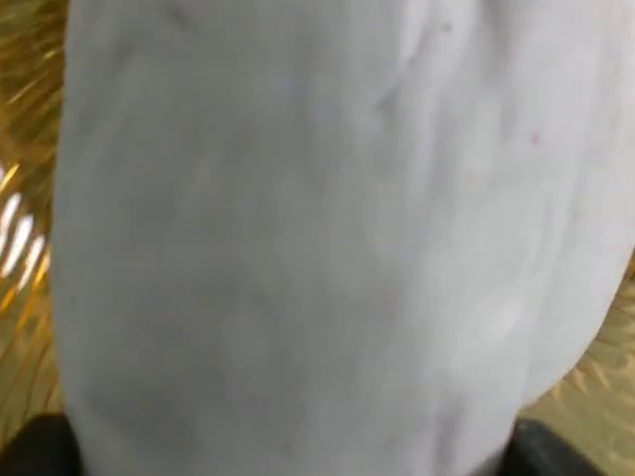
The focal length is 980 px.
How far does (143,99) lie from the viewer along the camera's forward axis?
85mm

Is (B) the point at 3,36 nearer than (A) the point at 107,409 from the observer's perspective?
No

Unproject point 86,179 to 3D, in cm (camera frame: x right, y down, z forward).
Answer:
(-2.1, -0.5, 9.0)

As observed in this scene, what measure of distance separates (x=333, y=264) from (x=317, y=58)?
1.7 cm

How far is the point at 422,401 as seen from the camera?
89 mm

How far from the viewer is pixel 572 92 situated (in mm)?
88

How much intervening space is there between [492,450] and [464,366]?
0.041ft

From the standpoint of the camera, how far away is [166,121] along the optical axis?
0.084 meters

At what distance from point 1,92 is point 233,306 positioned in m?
0.127

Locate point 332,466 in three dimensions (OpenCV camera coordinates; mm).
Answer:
(1, 21, 90)

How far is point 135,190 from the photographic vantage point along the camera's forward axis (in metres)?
0.087

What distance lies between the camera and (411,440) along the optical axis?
0.090 m

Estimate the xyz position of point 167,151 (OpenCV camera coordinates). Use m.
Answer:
(-0.013, -0.008, 0.085)

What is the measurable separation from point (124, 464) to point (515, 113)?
49 millimetres

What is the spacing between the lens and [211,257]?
8.6cm

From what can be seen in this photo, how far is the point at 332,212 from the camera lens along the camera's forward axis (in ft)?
0.273

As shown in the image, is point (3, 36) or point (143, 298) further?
point (3, 36)

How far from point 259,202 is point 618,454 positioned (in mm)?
166

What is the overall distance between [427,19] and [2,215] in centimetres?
13.5

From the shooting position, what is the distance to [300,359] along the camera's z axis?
0.286ft
